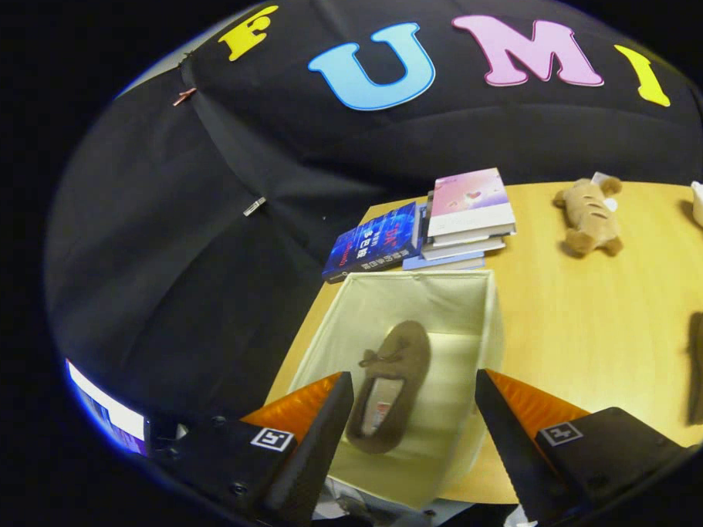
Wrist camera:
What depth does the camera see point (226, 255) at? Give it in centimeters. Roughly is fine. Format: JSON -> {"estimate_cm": 80}
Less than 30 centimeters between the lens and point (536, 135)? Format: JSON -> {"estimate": false}
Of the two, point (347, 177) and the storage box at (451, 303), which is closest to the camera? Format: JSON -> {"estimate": "storage box at (451, 303)"}
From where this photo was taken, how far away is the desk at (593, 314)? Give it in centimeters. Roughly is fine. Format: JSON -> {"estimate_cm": 23}
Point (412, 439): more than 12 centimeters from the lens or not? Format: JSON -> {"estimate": true}
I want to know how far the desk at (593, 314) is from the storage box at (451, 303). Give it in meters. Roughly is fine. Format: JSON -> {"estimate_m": 0.23}
